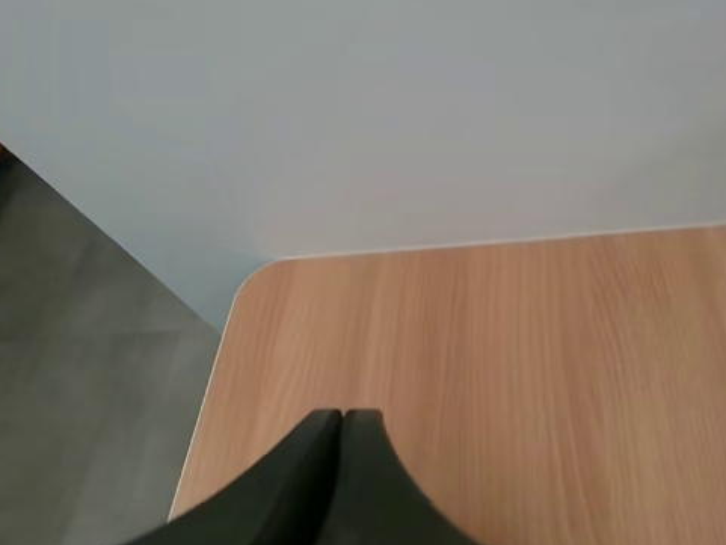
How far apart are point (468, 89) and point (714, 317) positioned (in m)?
0.246

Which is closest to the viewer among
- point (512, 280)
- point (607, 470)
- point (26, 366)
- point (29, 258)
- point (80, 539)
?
point (607, 470)

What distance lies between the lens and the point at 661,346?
0.412 m

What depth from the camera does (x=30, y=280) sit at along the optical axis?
1.966m

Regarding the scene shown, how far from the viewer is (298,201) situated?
503mm

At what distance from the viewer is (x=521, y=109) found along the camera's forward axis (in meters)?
0.386

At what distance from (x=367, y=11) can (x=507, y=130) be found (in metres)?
0.127

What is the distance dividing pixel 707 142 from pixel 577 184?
9.3 centimetres

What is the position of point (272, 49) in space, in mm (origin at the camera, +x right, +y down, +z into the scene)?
(-56, -139, 374)

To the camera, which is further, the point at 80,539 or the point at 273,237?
the point at 80,539

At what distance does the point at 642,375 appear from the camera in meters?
0.405

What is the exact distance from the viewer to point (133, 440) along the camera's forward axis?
1477 mm

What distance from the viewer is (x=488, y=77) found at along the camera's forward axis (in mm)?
369

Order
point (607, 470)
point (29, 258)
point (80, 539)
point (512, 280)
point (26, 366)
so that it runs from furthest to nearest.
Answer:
point (29, 258), point (26, 366), point (80, 539), point (512, 280), point (607, 470)

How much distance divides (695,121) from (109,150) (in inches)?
17.03

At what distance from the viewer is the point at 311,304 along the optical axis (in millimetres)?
541

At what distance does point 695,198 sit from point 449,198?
19.0 centimetres

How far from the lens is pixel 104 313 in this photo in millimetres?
1777

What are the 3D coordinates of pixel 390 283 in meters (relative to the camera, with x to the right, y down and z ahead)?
(0.025, 0.010, 0.526)

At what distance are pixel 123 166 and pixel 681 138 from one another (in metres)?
0.427

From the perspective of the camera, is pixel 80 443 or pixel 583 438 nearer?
pixel 583 438

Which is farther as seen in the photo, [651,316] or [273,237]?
[273,237]

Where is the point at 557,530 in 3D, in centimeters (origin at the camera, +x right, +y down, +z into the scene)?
(12.6, 16.7, 36.6)
